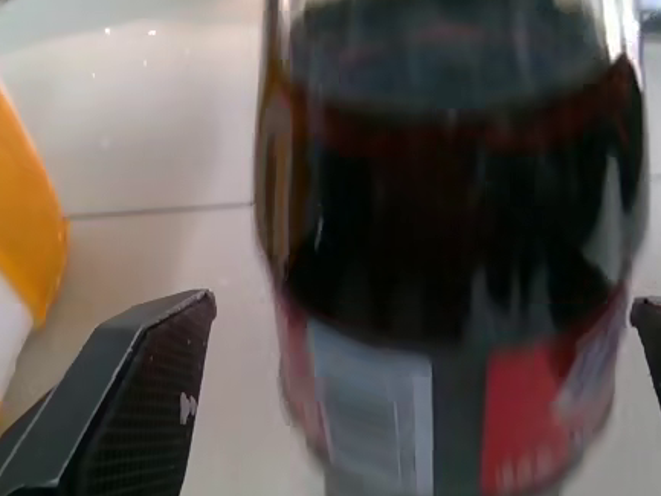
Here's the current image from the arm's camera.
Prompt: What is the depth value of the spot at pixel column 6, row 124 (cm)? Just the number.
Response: 20.3

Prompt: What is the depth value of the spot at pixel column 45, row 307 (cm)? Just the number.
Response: 21.4

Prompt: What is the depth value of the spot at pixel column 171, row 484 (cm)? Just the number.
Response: 7.9

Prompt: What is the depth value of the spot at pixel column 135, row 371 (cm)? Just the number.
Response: 7.0

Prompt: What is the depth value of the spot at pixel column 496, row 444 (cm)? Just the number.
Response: 8.8

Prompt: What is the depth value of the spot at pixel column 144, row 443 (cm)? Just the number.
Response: 7.1

